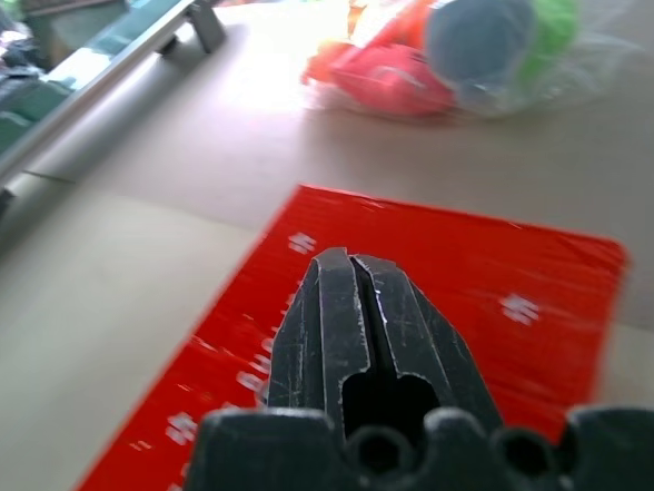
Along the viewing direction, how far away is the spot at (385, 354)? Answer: 6.5 cm.
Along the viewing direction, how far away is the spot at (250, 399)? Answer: 16.0 cm.
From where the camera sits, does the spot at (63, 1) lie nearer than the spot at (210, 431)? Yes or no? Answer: No.
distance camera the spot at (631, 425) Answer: 5.4 cm.
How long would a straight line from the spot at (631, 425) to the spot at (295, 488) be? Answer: 4.1 cm.
